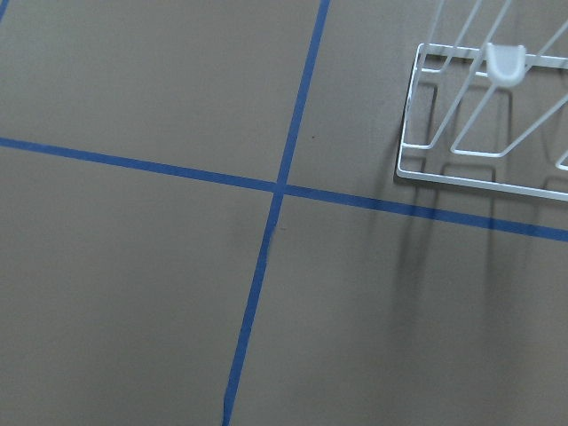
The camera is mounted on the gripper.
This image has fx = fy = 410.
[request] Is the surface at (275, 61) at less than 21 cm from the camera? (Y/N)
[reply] N.
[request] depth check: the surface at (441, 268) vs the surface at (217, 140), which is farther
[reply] The surface at (217, 140).
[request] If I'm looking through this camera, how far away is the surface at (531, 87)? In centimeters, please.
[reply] ~37.7 cm.
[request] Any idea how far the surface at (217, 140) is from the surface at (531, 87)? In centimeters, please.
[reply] ~30.0 cm.
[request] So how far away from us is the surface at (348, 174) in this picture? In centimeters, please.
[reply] ~38.5 cm.
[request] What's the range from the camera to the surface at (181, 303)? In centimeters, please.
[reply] ~37.9 cm.
